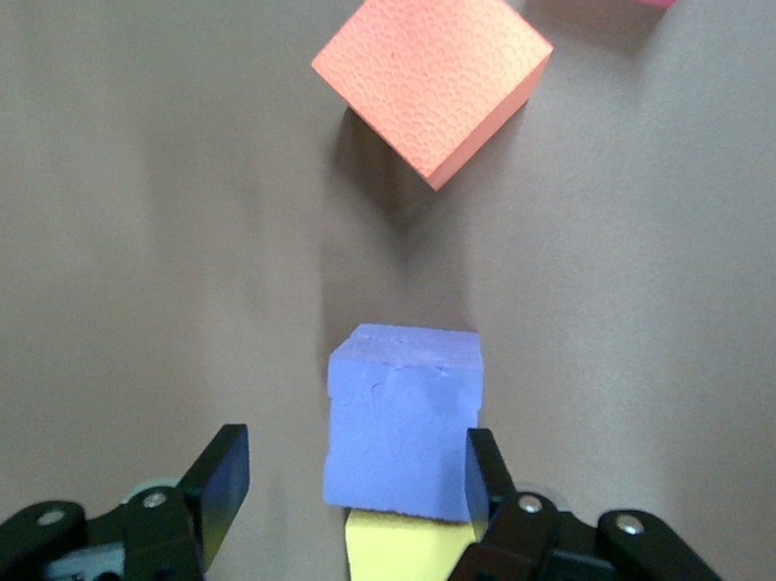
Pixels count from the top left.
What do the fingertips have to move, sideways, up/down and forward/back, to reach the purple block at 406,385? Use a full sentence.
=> For the jaws to reach the purple block at 406,385, they need to travel 1.7 cm right, 2.0 cm up and 1.9 cm forward.
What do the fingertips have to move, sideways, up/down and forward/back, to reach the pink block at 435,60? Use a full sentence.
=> For the jaws to reach the pink block at 435,60, they need to travel 2.6 cm right, 13.3 cm up and 2.0 cm forward.
